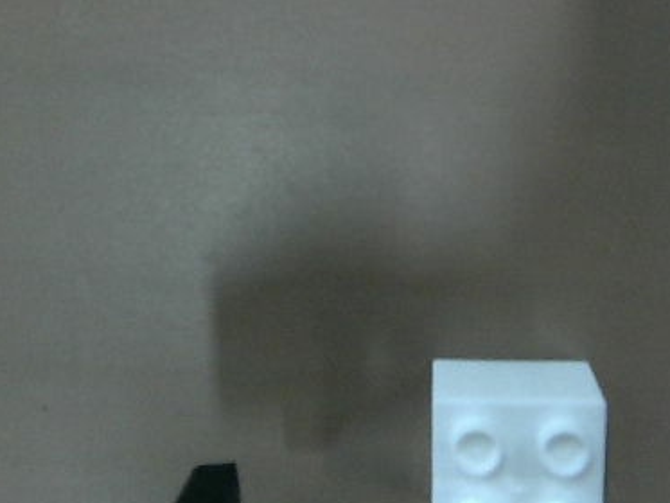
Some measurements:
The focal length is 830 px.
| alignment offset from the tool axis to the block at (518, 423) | Right: 0 centimetres; up: 1 centimetre. |
